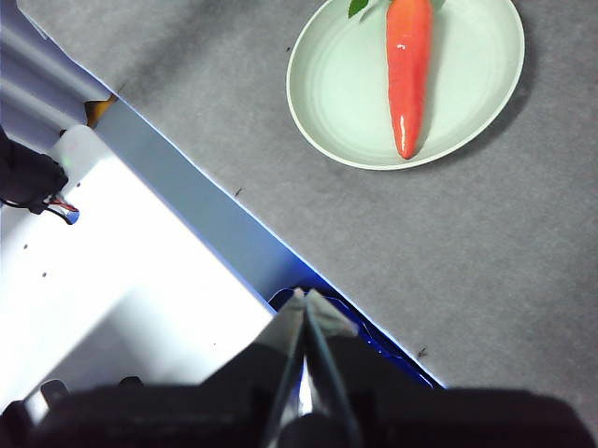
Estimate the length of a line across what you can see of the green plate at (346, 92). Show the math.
True span ~ 19.6 cm
Opposite edges: (287, 84), (516, 84)
Span in the image = 516 - 287 = 229 px
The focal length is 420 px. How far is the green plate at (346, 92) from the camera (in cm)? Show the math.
Depth = focal length * true span / span in the image = 420 * 19.6 / 229 = 35.9 cm
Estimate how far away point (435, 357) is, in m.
0.310
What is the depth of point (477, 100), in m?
0.345
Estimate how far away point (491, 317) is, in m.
0.305
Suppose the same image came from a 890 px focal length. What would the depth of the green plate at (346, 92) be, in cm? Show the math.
Depth = focal length * true span / span in the image = 890 * 19.6 / 229 = 76.2 cm
